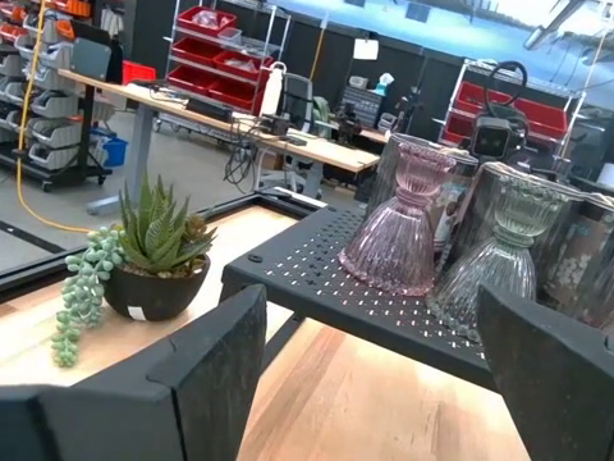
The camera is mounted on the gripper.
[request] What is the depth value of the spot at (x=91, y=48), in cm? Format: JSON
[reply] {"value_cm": 247}
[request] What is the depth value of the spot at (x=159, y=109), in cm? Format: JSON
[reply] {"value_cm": 241}
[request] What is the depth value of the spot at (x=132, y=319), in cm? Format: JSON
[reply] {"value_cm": 40}
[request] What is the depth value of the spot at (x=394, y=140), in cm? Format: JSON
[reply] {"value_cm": 31}
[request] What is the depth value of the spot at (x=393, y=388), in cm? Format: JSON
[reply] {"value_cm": 39}
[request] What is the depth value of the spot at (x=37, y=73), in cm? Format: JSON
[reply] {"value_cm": 265}
